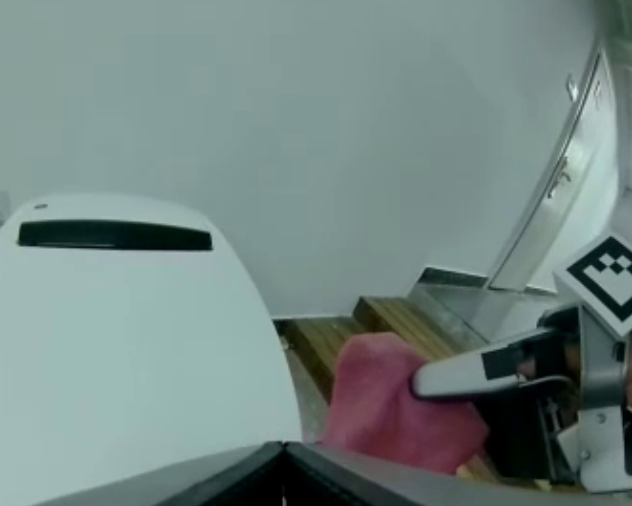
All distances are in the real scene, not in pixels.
The point at 375,245 and the point at 60,132 are 42 inches apart.
For the point at 375,245 versus the point at 493,275, the deeper object is the point at 493,275.
The camera is separated from the point at 386,58 by 32 inches.
The distance from the camera to the point at 62,384 is 7 inches.
Looking at the point at 165,50 and the point at 344,338, the one further back is the point at 344,338.
Between the point at 344,338 and the point at 493,275, the distance is 61 inches.
In this image, the depth of the point at 60,132 is roughly 18 inches.
